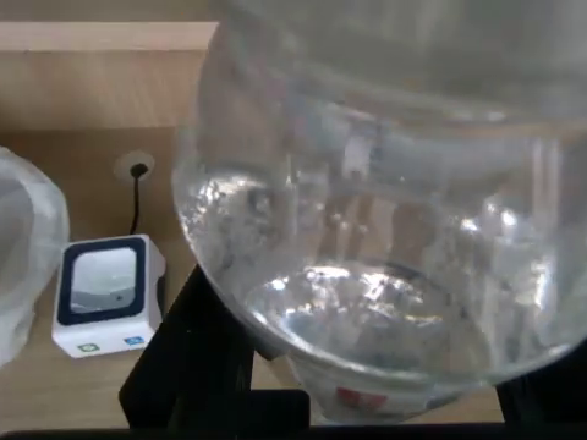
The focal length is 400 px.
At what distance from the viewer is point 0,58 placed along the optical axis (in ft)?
1.724

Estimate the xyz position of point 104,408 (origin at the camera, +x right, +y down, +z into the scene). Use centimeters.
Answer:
(-19.4, 19.5, 42.3)

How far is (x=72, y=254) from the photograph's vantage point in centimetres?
44.8

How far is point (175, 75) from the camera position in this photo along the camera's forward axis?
0.551 meters

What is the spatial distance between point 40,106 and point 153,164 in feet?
0.559

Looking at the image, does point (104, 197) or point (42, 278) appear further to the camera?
point (104, 197)

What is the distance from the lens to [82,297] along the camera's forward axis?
0.430 meters

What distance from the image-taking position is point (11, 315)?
36.8cm

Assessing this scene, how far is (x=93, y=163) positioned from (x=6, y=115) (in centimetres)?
13.7

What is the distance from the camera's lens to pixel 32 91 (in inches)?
22.34

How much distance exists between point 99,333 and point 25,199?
0.672 ft

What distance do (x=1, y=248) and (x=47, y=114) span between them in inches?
8.17

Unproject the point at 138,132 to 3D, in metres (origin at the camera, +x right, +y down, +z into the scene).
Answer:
(-0.239, -0.136, 0.635)

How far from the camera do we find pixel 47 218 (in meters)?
0.454

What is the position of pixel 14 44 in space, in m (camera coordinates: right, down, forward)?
(-0.231, -0.146, 0.344)

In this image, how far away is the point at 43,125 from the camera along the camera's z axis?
616mm

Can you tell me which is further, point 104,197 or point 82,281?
point 104,197

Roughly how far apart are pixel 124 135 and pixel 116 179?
3.40 inches

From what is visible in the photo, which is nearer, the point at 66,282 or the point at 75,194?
the point at 66,282

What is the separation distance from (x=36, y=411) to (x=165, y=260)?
0.200m

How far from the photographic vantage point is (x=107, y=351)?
0.441m
